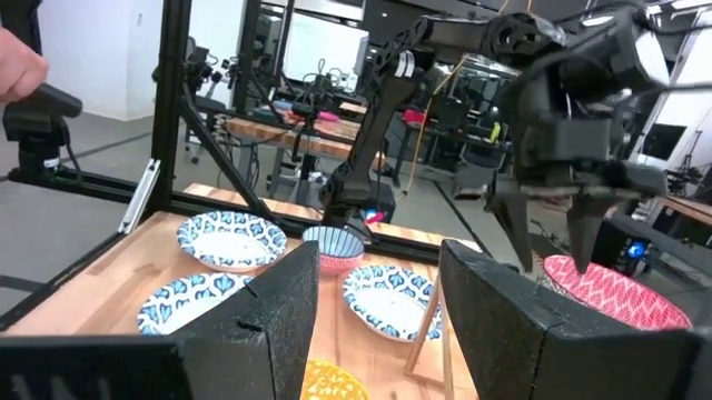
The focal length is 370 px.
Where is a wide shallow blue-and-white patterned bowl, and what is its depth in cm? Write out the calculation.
Position in the image: (196, 292)
Opposite edges: (138, 327), (227, 273)
Apparent size = √((227 − 138)² + (327 − 273)²) = 104 px
Actual size ≈ 14.0 cm
Distance from the camera = focal length × actual size ÷ apparent size = 370 × 14.0 ÷ 104 = 49.8 cm
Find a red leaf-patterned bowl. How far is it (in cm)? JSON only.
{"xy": [606, 290], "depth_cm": 36.9}
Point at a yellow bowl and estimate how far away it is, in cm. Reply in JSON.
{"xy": [329, 383], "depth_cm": 39.2}
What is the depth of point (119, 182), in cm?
78.2
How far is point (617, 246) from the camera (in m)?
3.372
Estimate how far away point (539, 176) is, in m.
0.340
